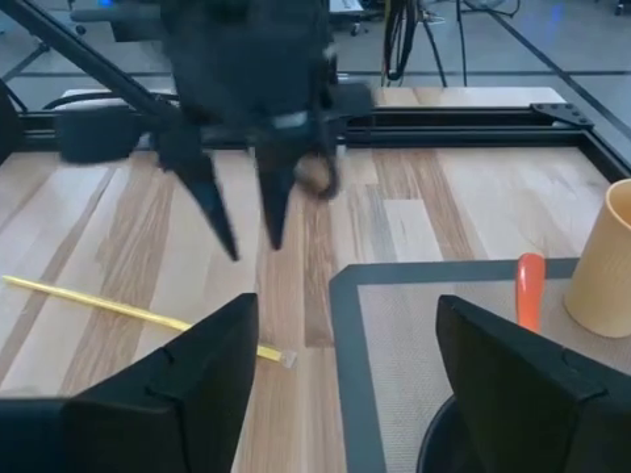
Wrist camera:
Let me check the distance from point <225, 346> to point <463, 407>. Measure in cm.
5.3cm.
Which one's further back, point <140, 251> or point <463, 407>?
Point <140, 251>.
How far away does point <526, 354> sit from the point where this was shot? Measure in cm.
7.3cm.
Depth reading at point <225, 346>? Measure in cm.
7.6cm.
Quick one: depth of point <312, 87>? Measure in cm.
21.4cm.
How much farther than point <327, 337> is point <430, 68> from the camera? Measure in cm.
248.8cm.
